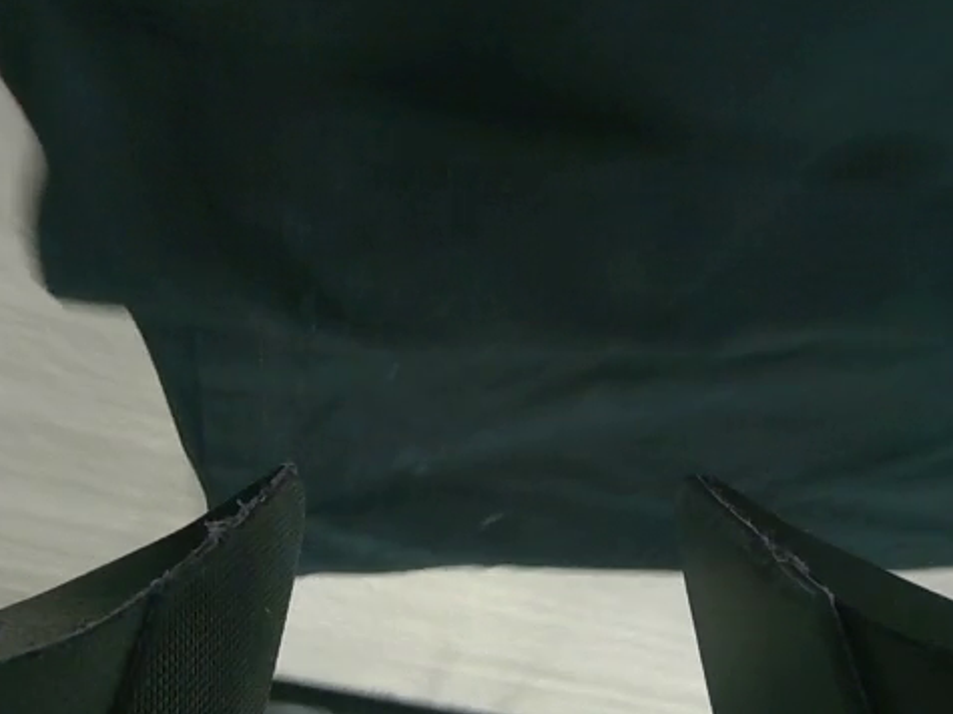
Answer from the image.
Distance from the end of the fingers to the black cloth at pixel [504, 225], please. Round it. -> Approximately 3 inches
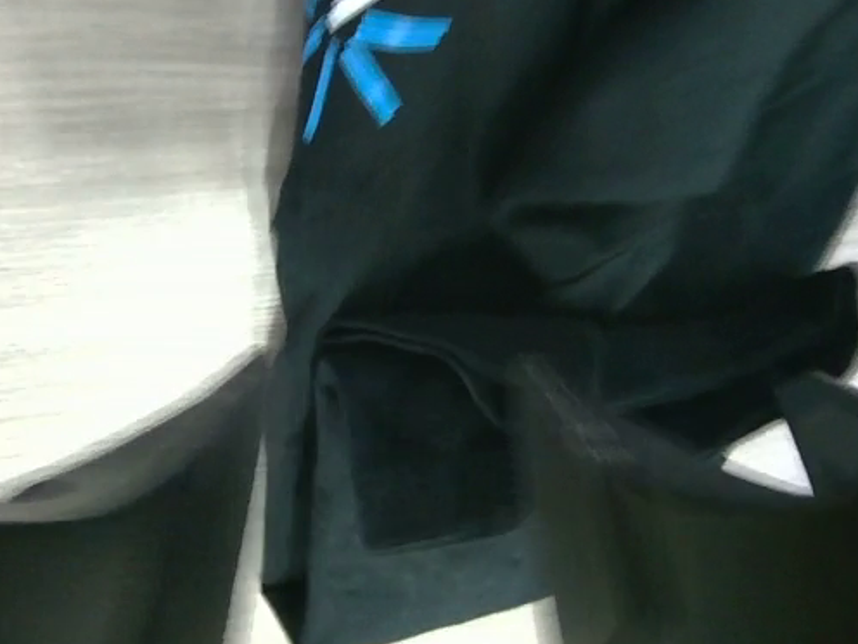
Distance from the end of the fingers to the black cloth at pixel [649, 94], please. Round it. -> Approximately 3 inches
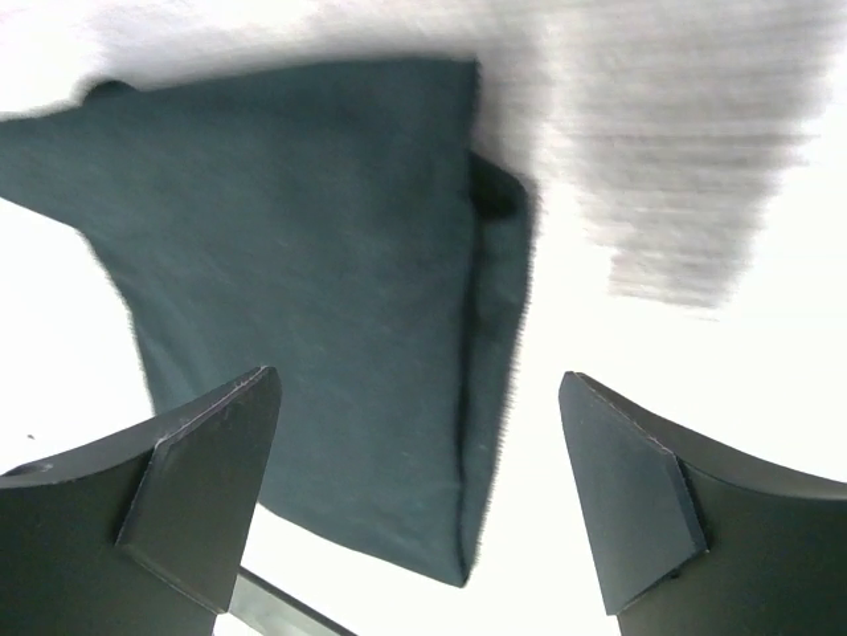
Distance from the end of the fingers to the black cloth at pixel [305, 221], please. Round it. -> Approximately 3 inches
